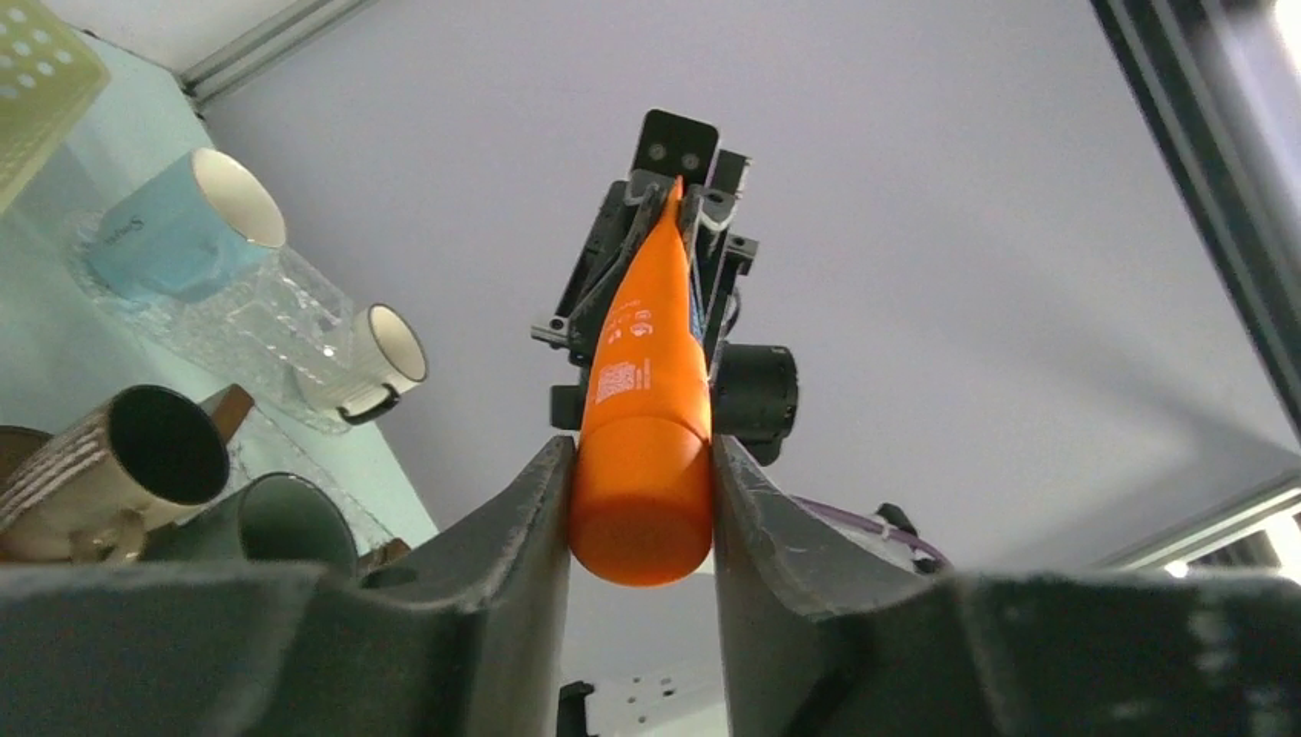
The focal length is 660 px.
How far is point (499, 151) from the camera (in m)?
0.784
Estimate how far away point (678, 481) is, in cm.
12.7
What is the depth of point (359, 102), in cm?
78.3
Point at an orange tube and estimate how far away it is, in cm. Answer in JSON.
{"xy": [643, 476], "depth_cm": 12.6}
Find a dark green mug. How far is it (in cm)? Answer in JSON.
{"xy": [278, 521], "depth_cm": 40.1}
